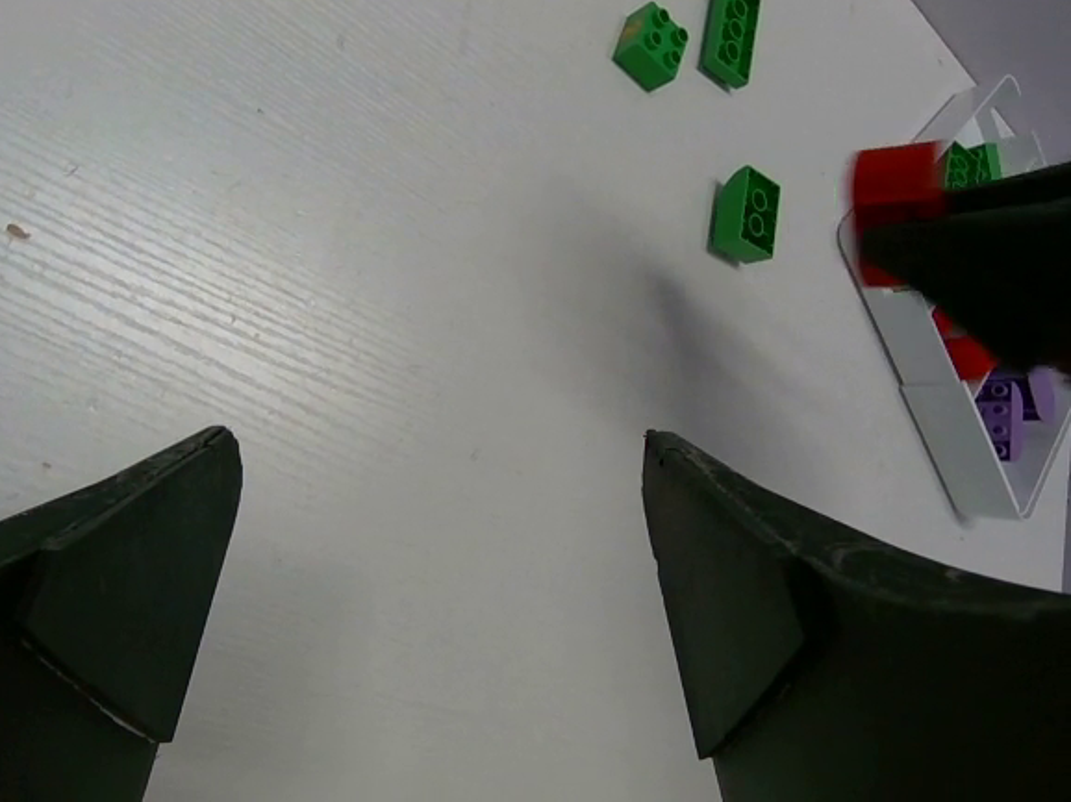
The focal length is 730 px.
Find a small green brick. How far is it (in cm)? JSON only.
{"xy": [747, 200], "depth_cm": 42.3}
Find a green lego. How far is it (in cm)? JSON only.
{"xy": [653, 41], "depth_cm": 38.4}
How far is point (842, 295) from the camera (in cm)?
50.2
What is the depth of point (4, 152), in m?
0.243
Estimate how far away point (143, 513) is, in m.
0.106
